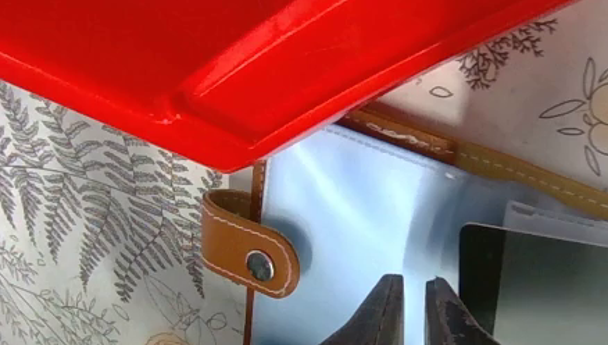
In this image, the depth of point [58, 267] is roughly 0.268 meters.
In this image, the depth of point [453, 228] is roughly 0.143 meters.
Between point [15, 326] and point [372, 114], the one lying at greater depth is point [15, 326].
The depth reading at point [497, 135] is 0.140 meters.
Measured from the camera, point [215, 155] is 0.141 meters away.
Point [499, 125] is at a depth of 0.139 meters.
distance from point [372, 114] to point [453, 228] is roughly 0.036 meters
